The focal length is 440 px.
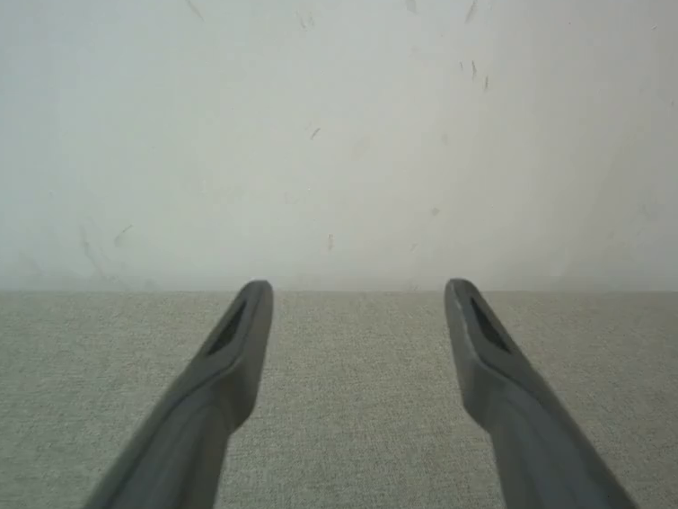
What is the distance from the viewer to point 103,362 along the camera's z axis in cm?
30.9

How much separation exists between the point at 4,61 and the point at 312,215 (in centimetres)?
32.2

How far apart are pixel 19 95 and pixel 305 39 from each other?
0.894 feet

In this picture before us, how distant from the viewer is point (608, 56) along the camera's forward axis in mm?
471

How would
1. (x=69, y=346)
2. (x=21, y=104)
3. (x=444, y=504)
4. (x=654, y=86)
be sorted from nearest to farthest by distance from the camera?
(x=444, y=504)
(x=69, y=346)
(x=21, y=104)
(x=654, y=86)

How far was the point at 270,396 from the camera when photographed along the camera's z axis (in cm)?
28.8

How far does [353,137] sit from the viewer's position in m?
0.482

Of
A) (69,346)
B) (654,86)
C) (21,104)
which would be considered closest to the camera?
(69,346)

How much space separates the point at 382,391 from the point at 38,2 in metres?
0.434

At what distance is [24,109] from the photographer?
430 millimetres

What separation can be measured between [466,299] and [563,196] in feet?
1.751

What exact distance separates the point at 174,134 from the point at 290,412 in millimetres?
314

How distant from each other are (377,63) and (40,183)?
1.193 ft

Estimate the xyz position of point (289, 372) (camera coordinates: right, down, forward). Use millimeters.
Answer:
(-33, 79, 309)

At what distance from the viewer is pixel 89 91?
42.9 cm

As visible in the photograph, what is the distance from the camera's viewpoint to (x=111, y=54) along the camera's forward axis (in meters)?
0.415

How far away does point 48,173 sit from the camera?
46.3 cm

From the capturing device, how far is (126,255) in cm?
51.9

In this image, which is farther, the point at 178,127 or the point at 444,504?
the point at 178,127

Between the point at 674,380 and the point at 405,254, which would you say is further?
the point at 405,254

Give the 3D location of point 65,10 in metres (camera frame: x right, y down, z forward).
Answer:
(-0.242, -0.216, 0.393)

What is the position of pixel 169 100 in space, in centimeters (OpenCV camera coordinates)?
(-16.6, -15.1, 44.1)

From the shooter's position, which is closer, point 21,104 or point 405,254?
point 21,104
